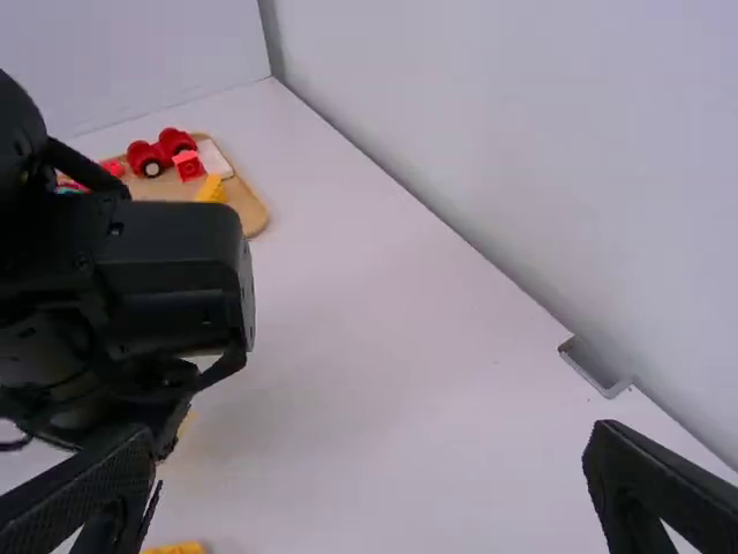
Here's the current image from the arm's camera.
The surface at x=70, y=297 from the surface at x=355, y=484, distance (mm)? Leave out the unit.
266
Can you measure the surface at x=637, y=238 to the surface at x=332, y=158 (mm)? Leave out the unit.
430
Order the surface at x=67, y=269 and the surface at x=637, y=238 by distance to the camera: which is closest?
surface at x=67, y=269
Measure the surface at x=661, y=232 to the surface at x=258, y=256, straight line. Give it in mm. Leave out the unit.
406
